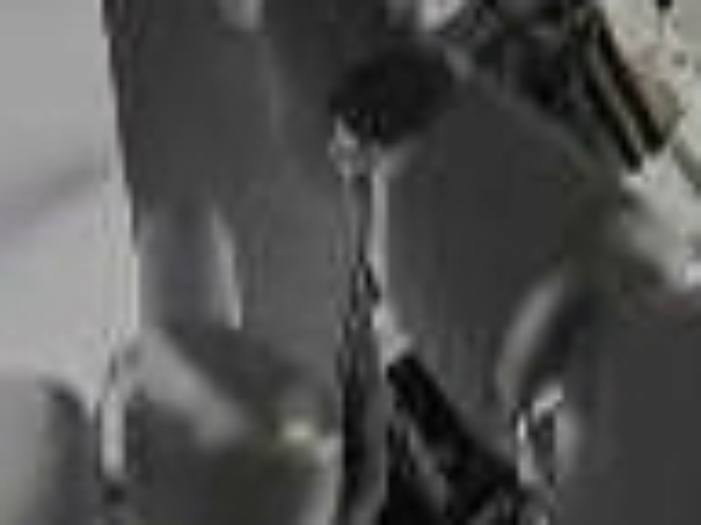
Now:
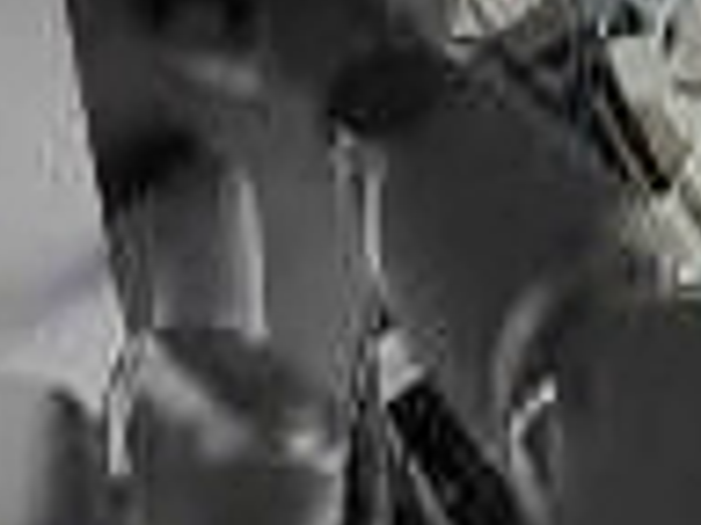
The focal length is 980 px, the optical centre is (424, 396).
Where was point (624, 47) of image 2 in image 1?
[619, 5]
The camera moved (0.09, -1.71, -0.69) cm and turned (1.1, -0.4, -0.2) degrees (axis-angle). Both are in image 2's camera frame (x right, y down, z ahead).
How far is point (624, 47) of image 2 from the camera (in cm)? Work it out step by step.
Match in image 1: (619, 5)
Lens distortion: too large to triangulate
Depth ≈ 125.1 cm
